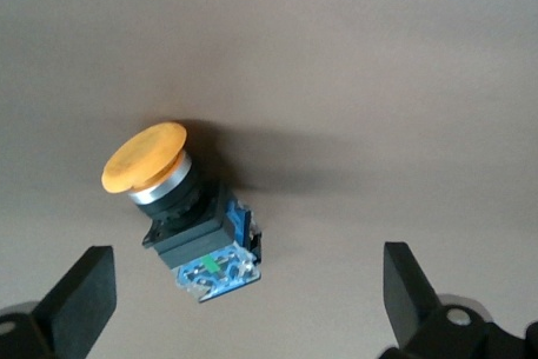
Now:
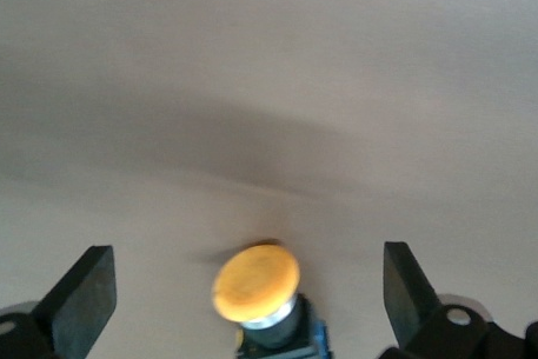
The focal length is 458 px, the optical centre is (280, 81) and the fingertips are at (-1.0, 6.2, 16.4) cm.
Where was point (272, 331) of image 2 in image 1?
[165, 203]
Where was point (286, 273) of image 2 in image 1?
[169, 140]
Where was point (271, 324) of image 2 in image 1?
[161, 195]
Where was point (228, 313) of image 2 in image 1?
[111, 186]
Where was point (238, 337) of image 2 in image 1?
[146, 224]
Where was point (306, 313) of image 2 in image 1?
[214, 190]
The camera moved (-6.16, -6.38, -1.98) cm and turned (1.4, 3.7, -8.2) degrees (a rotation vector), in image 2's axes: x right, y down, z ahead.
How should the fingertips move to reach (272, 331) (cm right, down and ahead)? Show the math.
Match in image 1: (165, 203)
Lens distortion: small
Without the rotation = (165, 203) rotated by (-1.4, -3.7, 8.2) degrees = (115, 197)
Disparity in x = 115 - 272 = -157 px
Pixels from centre = 115 - 280 = -165 px
Depth = (focal length * move right - pixels from centre * move ahead) / disparity = (458 * (-6.16) - (-165) * (-1.98)) / (-157) = (-2821.28 - 326.7) / (-157) = -3147.98 / (-157) = 20.1 cm
Right of the camera = (x - centre x) * depth / focal length = (272 - 280) * 20.1 / 458 = -0.4 cm
Down from the camera = (y - centre y) * depth / focal length = (331 - 81) * 20.1 / 458 = 11.0 cm
Offset = (right, down, depth) - fingertips = (-0.4, 11.0, 20.1) - (-1.0, 6.2, 16.4) = (0.6, 4.8, 3.7) cm
Would closing now pinch that exact spot? no
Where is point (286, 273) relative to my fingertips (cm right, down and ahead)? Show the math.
Match in image 1: (169, 140)
Lens distortion: small
Without the rotation = (169, 140) rotated by (-1.4, -3.7, 8.2) degrees = (129, 134)
Disparity in x = 129 - 286 = -157 px
Pixels from centre = 129 - 280 = -151 px
Depth = (focal length * move right - pixels from centre * move ahead) / disparity = (458 * (-6.16) - (-151) * (-1.98)) / (-157) = (-2821.28 - 298.98) / (-157) = -3120.26 / (-157) = 19.9 cm
Right of the camera = (x - centre x) * depth / focal length = (286 - 280) * 19.9 / 458 = 0.3 cm
Down from the camera = (y - centre y) * depth / focal length = (273 - 81) * 19.9 / 458 = 8.3 cm
Offset = (right, down, depth) - fingertips = (0.3, 8.3, 19.9) - (-1.0, 6.2, 16.4) = (1.3, 2.1, 3.5) cm
Would closing now pinch that exact spot? no
